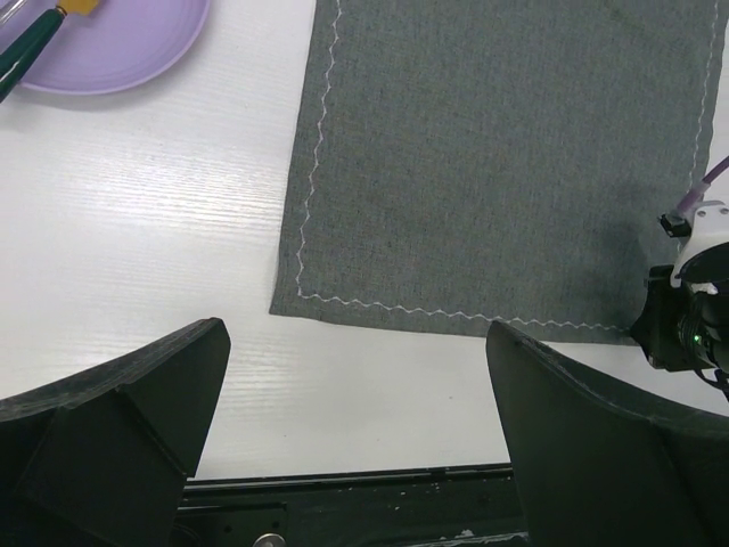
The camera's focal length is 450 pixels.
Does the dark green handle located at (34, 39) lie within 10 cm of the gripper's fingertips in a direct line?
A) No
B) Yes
A)
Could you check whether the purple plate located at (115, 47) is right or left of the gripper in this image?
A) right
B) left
B)
